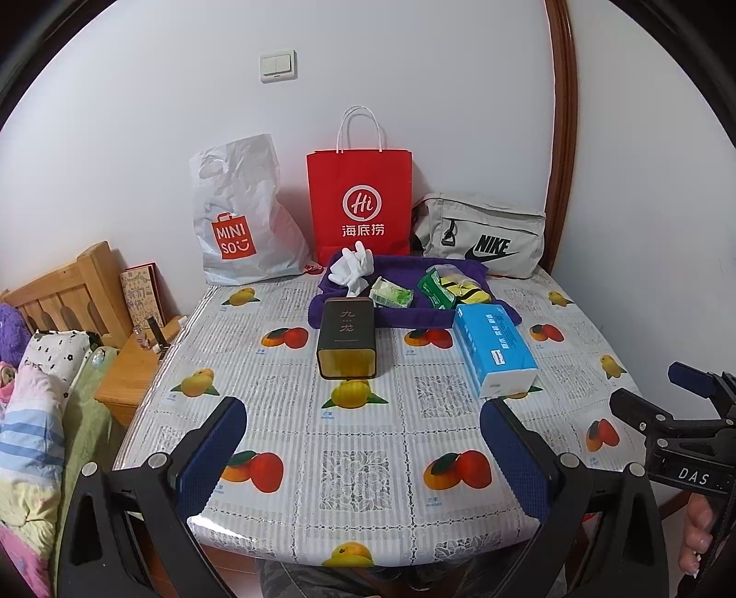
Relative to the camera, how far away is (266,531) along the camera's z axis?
8.77 inches

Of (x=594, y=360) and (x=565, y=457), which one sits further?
(x=594, y=360)

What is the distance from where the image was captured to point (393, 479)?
0.28 metres

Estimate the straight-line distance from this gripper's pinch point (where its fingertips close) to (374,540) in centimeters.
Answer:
21.0

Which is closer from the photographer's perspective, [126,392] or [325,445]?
[325,445]

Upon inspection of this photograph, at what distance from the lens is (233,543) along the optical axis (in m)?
0.21

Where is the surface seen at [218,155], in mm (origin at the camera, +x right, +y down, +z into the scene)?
(-265, -300, 404)

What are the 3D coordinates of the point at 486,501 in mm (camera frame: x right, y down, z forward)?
(138, 203, 246)

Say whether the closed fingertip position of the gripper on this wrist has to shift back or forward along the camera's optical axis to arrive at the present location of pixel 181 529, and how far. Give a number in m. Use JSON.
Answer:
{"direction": "back", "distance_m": 0.090}

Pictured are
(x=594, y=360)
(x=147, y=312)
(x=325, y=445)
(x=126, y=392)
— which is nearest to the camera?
(x=325, y=445)

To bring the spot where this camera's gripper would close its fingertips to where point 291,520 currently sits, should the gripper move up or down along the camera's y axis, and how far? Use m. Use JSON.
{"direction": "down", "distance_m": 0.178}

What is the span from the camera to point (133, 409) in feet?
1.75

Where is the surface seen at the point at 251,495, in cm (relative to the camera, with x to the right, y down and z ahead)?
(-12.6, 19.9, 25.6)

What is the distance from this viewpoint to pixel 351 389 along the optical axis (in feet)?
1.27

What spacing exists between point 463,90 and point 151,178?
887 millimetres

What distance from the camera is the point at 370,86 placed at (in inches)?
20.08

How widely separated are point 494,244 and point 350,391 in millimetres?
481

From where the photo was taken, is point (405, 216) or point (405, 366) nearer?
point (405, 366)

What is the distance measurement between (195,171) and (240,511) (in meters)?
0.58

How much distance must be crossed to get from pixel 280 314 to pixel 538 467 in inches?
20.03

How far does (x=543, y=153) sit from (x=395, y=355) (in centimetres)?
76.4

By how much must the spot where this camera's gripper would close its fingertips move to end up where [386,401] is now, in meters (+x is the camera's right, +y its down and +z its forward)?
(0.032, 0.076, 0.238)

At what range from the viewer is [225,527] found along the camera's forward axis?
8.61 inches

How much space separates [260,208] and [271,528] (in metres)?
0.52

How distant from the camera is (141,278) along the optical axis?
694mm

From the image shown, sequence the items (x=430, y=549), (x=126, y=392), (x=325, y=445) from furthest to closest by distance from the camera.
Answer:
(x=126, y=392) → (x=325, y=445) → (x=430, y=549)

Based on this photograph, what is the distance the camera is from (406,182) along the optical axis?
0.56 metres
